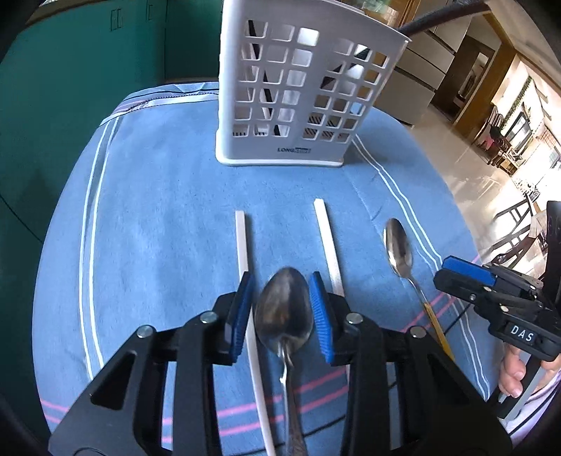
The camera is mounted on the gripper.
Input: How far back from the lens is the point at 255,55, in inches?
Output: approx. 4.4 inches
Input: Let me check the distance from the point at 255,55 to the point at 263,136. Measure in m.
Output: approx. 0.075 metres
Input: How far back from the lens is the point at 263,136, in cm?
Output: approx. 17.7 centimetres
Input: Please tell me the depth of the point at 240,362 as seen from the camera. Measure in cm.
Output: approx. 10.9 centimetres
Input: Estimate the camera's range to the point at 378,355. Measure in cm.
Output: approx. 5.7 centimetres
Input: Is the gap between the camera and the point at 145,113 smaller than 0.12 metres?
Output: no
